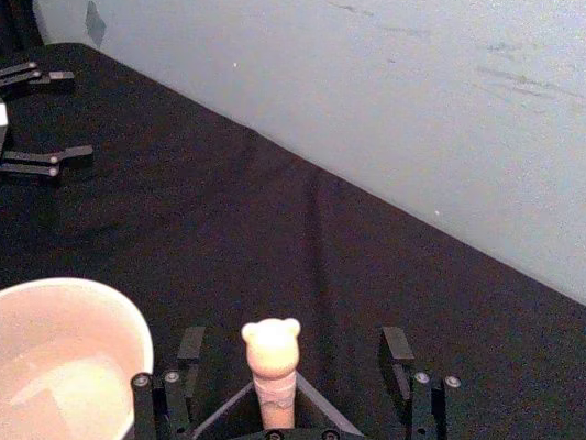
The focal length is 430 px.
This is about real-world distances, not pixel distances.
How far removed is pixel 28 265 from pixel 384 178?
34.9 cm

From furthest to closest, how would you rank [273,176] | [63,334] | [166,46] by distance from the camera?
1. [166,46]
2. [273,176]
3. [63,334]

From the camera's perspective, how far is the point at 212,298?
1.161ft

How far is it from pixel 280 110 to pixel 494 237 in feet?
0.875

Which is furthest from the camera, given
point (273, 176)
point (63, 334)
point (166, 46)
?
point (166, 46)

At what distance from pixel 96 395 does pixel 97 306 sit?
61 mm

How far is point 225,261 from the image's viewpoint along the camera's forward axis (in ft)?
1.263

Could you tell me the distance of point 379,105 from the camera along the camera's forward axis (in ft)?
1.373

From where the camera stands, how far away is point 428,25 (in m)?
0.352

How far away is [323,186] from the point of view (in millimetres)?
471

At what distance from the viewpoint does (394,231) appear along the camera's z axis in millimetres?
425

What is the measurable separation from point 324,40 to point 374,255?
0.215m

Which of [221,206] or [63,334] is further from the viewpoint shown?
[221,206]

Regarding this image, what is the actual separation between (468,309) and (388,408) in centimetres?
11.5

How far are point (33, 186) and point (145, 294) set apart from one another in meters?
0.201

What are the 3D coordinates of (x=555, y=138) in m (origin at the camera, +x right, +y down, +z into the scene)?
(0.199, -0.062, 0.333)

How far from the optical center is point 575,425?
29.9cm

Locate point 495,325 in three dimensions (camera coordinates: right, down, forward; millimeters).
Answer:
(160, 83, 353)

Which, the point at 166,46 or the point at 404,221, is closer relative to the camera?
the point at 404,221

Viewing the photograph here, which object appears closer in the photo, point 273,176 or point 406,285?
point 406,285

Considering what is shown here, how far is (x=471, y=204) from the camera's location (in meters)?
0.408

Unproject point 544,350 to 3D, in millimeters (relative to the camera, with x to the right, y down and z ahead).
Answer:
(191, 99, 338)

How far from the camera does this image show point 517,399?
0.309m
